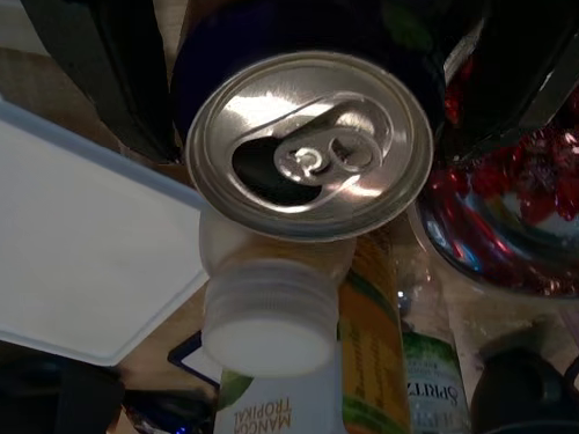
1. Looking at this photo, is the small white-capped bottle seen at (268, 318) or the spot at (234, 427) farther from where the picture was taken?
the spot at (234, 427)
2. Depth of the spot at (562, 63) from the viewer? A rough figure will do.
7 centimetres
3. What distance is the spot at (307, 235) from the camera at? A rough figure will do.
11 centimetres
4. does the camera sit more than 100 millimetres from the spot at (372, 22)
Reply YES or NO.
NO
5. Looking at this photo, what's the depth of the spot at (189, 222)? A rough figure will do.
22 centimetres
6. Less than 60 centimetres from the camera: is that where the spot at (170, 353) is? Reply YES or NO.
YES
